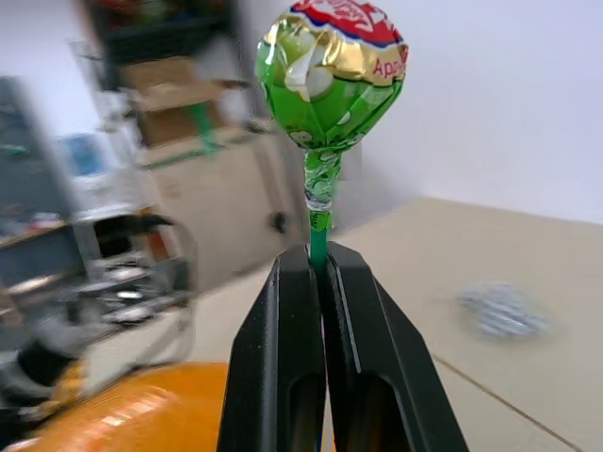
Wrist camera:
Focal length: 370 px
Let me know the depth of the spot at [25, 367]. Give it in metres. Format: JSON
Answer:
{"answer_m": 0.386}
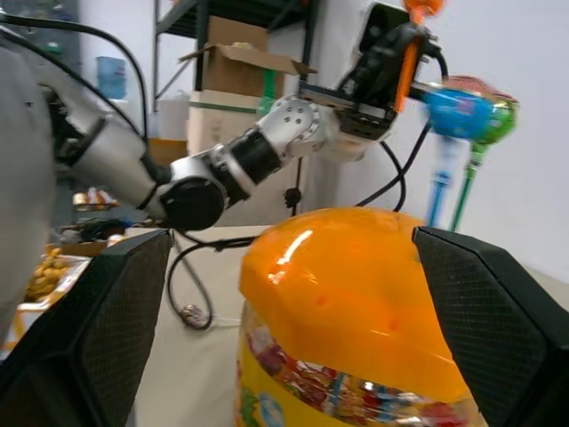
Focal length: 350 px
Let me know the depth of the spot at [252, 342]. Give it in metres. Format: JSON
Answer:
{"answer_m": 0.199}
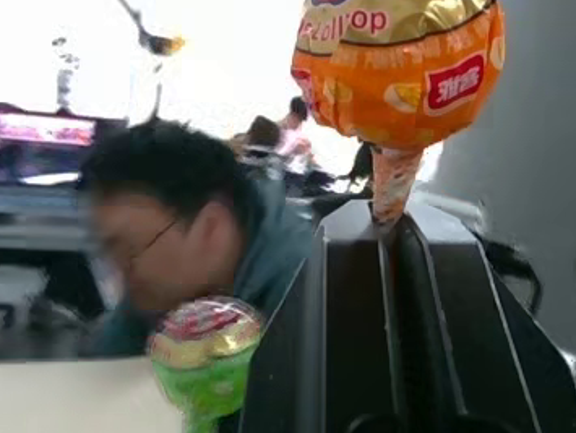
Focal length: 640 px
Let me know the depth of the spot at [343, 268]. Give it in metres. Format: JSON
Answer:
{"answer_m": 0.076}
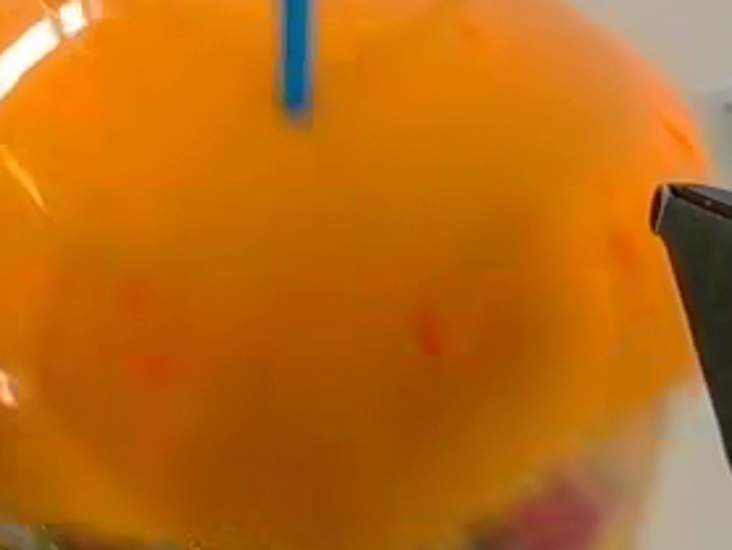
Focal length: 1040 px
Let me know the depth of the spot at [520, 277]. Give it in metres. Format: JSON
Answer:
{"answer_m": 0.122}
